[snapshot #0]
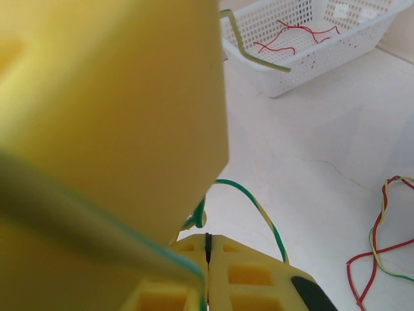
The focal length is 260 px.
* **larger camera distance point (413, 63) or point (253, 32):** point (253, 32)
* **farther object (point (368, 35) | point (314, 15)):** point (314, 15)
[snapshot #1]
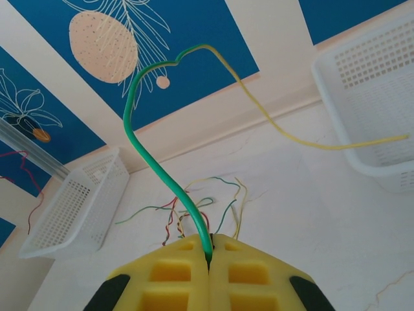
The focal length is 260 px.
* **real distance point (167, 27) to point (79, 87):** 31.2 cm
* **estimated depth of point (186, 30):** 55.4 cm
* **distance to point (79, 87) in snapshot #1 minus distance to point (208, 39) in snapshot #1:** 13.4 cm
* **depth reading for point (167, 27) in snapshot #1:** 55.3 cm
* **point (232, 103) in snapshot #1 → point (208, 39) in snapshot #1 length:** 17.7 cm
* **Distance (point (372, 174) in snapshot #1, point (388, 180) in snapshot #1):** 5.0 cm
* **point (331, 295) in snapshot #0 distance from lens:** 30.4 cm
